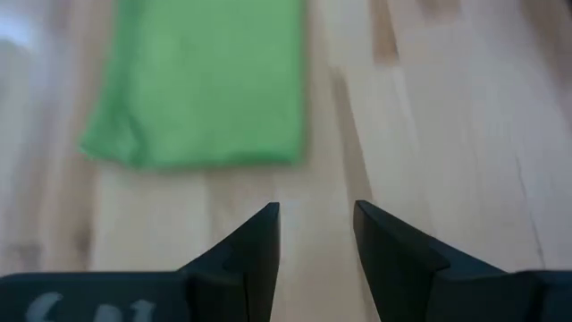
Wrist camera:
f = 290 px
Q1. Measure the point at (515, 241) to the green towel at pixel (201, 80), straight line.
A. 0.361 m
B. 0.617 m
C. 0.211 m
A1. C

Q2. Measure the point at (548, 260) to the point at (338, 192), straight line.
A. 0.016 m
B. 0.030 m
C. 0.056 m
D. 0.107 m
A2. D

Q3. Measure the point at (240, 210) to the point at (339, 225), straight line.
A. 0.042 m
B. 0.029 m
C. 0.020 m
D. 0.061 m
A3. D

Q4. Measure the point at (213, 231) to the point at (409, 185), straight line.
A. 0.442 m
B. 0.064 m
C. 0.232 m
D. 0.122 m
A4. D

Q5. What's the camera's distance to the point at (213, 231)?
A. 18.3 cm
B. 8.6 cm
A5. A

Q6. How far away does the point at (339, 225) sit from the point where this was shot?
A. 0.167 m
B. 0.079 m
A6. A

